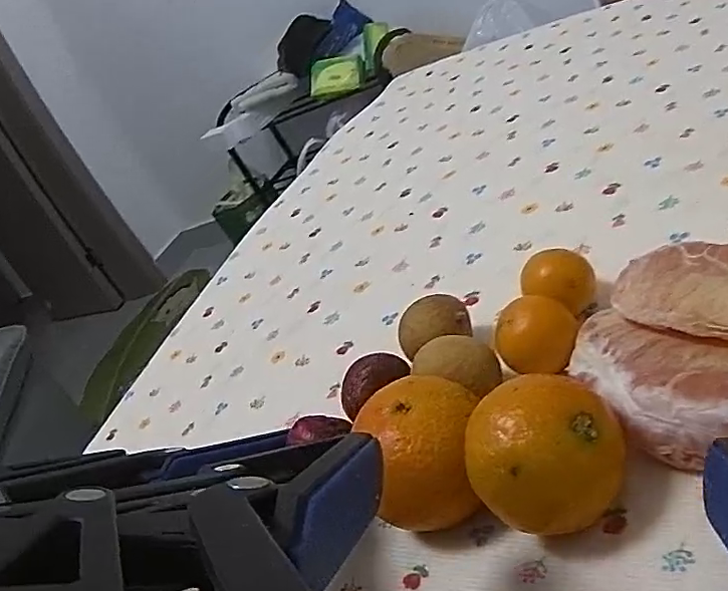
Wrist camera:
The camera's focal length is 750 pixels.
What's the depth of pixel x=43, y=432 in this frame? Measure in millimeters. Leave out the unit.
1466
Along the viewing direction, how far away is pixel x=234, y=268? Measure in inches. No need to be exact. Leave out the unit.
17
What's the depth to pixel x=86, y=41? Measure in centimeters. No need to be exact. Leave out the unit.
244
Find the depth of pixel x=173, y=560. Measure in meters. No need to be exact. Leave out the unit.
0.09
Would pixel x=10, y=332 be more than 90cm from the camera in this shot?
yes
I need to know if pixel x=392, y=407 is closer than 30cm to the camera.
yes
